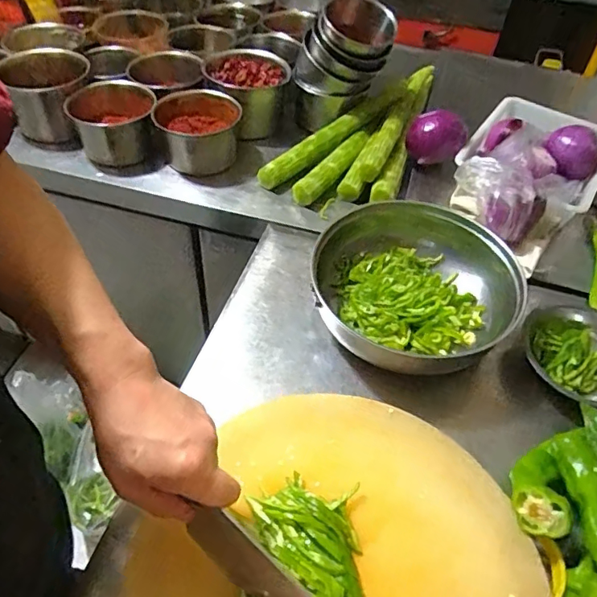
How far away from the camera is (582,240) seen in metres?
0.799

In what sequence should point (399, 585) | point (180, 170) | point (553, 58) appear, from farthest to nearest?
point (553, 58), point (180, 170), point (399, 585)

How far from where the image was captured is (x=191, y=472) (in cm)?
34.9

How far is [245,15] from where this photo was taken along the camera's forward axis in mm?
1102

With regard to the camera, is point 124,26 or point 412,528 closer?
point 412,528

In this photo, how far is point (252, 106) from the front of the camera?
2.868 ft

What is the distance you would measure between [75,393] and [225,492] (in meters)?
0.953

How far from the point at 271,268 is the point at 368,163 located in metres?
0.251

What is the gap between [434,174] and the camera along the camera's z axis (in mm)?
874

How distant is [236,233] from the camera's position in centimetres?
84.0

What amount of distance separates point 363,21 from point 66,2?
688 millimetres

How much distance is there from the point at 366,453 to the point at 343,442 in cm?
2.6

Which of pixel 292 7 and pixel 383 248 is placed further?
pixel 292 7

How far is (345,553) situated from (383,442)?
0.113 m

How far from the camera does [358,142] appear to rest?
887mm

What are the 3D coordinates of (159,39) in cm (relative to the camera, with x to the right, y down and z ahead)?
(-29.0, -54.0, 103.7)

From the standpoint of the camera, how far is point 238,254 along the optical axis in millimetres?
885

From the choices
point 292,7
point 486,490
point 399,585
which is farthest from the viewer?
point 292,7

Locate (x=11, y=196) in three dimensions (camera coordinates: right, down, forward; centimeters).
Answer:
(-20.7, -7.4, 35.9)

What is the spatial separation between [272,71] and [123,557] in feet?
2.677

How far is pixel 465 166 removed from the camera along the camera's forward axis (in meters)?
0.732

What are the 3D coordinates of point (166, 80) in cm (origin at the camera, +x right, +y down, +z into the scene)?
(-27.1, -44.9, 102.2)

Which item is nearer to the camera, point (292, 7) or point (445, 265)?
point (445, 265)
